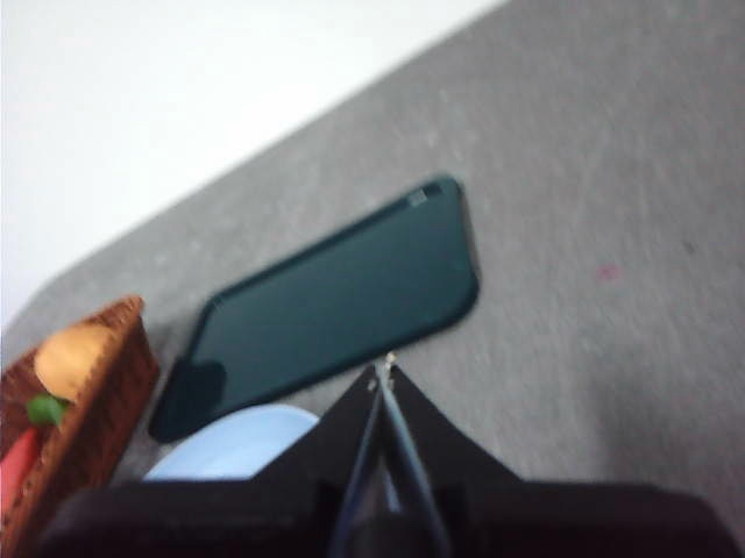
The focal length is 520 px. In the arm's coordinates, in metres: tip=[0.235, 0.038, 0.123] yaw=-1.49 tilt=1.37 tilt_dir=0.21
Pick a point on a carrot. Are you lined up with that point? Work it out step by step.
Carrot: at (14, 466)
Spot straight below the gripper: below the image
Error right in the image ≈ -0.353 m
Error up in the image ≈ 0.148 m
Image right, in the arm's axes = (cos(yaw), sin(yaw)) = (cos(-1.49), sin(-1.49)) = (0.081, -0.997)
Image up, in the arm's axes = (-sin(yaw), cos(yaw)) = (0.997, 0.081)
Move = error right × image right + error up × image up = -0.353 × (0.081, -0.997) + 0.148 × (0.997, 0.081) = (0.119, 0.364) m
Target = tip + move = (0.235, 0.038) + (0.119, 0.364) = (0.354, 0.402) m
Length of the move = √(0.119² + 0.364²) = 0.383 m
Lined up (within 0.02 m)? 0.383 ≥ 0.02, so no
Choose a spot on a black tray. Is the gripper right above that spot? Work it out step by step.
Black tray: at (336, 298)
Spot straight below the gripper: below the image
Error right in the image ≈ -0.094 m
Error up in the image ≈ 0.207 m
Image right, in the arm's axes = (cos(yaw), sin(yaw)) = (cos(-1.49), sin(-1.49)) = (0.081, -0.997)
Image up, in the arm's axes = (-sin(yaw), cos(yaw)) = (0.997, 0.081)
Move = error right × image right + error up × image up = -0.094 × (0.081, -0.997) + 0.207 × (0.997, 0.081) = (0.199, 0.110) m
Target = tip + move = (0.235, 0.038) + (0.199, 0.110) = (0.434, 0.148) m
Length of the move = √(0.199² + 0.110²) = 0.227 m
Lined up (within 0.02 m)? 0.227 ≥ 0.02, so no
